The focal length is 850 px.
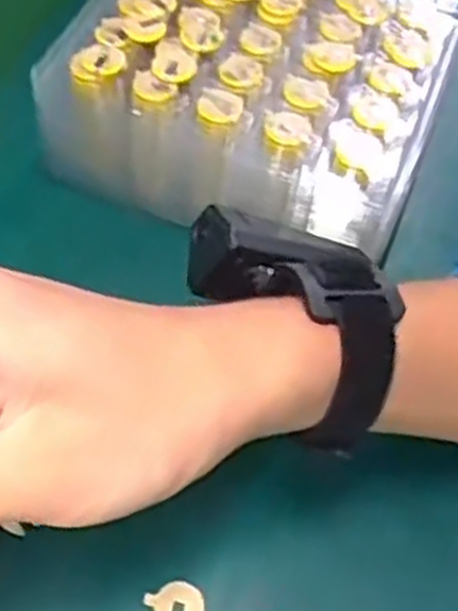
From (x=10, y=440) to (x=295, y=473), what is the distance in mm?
146

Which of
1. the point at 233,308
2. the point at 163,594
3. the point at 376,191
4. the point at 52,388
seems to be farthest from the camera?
the point at 376,191

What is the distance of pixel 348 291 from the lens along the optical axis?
0.278m

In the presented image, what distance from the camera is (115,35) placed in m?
0.381

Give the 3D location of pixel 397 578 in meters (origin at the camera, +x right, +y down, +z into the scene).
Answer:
(0.063, 0.103, 0.331)

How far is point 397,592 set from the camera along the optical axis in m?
0.329

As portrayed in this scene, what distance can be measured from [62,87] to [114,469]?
20.9 centimetres

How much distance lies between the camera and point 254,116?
363mm

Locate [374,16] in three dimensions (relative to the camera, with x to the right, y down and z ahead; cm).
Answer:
(6.9, -13.7, 40.0)

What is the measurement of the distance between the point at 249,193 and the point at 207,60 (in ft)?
0.212

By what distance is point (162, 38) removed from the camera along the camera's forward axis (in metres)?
0.384

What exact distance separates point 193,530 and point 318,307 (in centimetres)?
11.0

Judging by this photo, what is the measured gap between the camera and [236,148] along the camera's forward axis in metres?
0.358

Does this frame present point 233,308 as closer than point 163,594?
Yes

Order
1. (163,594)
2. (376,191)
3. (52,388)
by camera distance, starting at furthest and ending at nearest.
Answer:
(376,191)
(163,594)
(52,388)

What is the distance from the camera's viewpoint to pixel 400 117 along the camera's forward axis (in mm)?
369

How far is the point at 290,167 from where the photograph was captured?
1.163 feet

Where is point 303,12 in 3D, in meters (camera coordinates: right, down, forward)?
(0.035, -0.140, 0.401)

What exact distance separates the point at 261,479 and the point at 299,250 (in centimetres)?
9.1

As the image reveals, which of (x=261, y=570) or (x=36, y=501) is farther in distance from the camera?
(x=261, y=570)

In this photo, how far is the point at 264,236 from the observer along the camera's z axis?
318 millimetres

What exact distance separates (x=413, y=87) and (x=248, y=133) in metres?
0.082

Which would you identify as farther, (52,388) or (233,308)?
(233,308)
